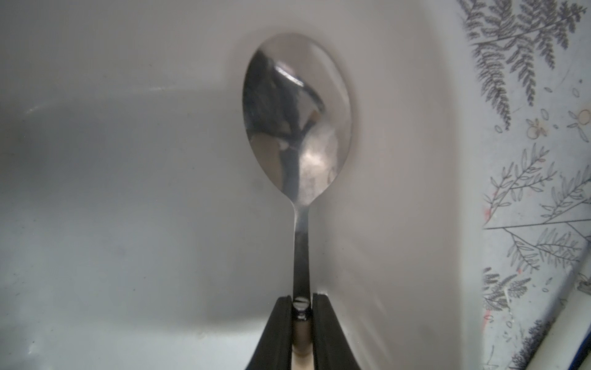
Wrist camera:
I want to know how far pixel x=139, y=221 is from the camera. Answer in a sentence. Its depth is about 8.7 centimeters.
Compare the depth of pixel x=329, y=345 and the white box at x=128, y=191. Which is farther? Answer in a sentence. That would be the white box at x=128, y=191.
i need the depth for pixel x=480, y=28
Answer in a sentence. That's 10.1 centimeters.
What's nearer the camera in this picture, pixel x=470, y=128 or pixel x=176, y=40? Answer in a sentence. Pixel x=176, y=40 is closer to the camera.
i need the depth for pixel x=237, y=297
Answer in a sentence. Its depth is about 9.8 centimeters.
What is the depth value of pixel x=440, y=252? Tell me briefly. Roughly 11.2 centimeters from the viewpoint.
